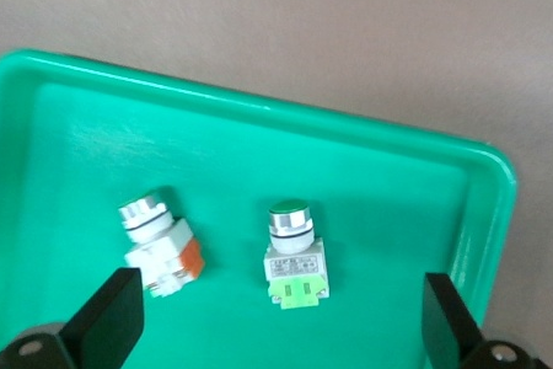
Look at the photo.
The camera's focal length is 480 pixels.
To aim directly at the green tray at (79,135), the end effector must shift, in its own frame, up.
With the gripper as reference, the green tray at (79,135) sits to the left.
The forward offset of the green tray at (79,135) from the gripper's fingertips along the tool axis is 156 millimeters.
